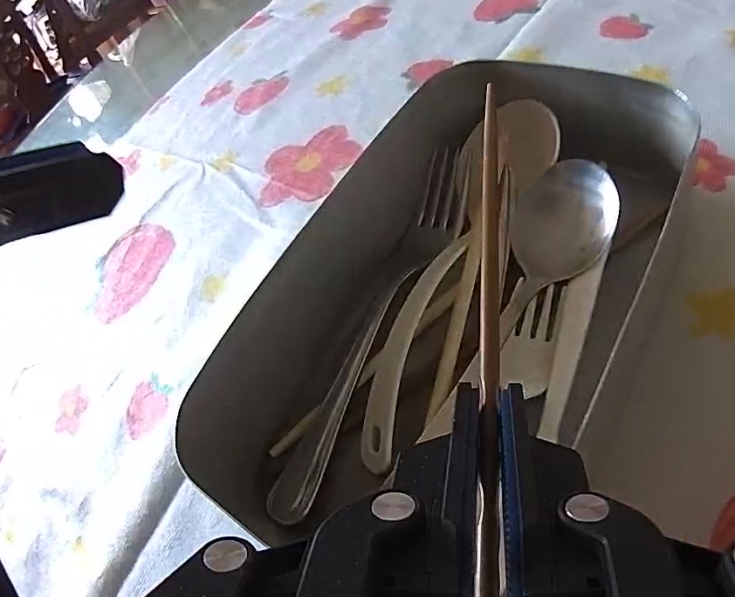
- the spot at (92, 263) vs the spot at (707, 277) closest: The spot at (707, 277)
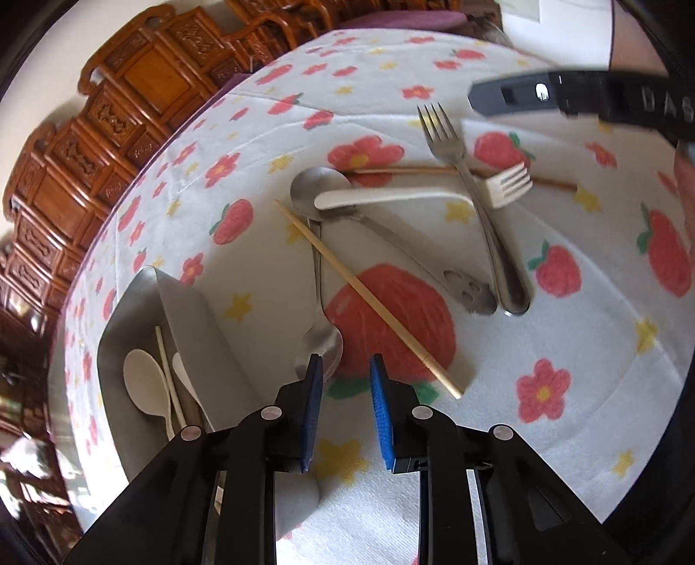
- the spot at (386, 205) vs the spot at (163, 262) closest: The spot at (386, 205)
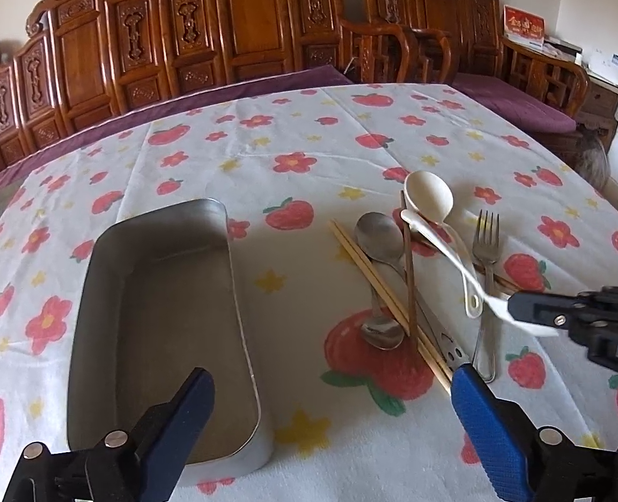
- the spot at (476, 86) vs the spot at (440, 497) closest: The spot at (440, 497)
